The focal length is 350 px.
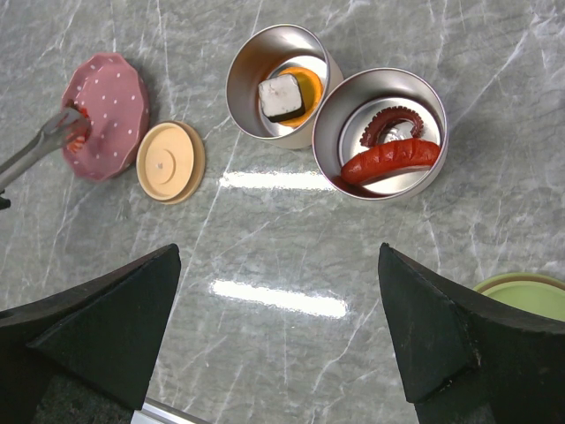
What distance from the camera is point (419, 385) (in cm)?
10.1

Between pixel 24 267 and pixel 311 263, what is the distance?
57.8 cm

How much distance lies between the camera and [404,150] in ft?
1.042

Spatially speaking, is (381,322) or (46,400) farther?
(381,322)

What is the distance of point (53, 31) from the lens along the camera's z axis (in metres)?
0.616

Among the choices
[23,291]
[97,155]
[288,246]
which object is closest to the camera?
[288,246]

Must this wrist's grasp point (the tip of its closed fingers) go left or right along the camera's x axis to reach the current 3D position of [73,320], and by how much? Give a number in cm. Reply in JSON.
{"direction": "left", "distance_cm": 4.3}

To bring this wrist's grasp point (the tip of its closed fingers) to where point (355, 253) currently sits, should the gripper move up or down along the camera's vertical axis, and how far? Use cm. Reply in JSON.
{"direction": "down", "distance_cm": 2.8}

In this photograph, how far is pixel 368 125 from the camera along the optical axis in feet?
1.149

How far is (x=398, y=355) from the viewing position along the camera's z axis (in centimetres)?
12.1

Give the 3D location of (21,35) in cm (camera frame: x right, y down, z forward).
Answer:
(-51.4, -33.5, 66.1)

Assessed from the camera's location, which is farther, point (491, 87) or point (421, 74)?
point (421, 74)

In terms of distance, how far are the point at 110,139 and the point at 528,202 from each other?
21.33 inches

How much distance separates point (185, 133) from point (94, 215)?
230 millimetres

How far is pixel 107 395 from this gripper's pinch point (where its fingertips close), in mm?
78

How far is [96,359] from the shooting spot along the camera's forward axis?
8.7cm

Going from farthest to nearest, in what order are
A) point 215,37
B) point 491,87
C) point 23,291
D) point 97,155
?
point 23,291
point 97,155
point 215,37
point 491,87

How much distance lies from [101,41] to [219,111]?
0.913 ft

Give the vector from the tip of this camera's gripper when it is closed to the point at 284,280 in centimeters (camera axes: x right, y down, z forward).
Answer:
(0.0, 6.3, 25.5)

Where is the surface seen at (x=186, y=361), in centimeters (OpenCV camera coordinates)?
(-13.8, 20.4, 46.5)

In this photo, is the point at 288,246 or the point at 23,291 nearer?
the point at 288,246

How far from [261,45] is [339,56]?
0.283ft

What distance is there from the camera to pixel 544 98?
299 mm

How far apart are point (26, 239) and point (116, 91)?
1.130ft

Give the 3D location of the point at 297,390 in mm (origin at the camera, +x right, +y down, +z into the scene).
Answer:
(10, 206, 393)

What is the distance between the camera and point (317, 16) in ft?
1.292

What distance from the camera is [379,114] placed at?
0.344m
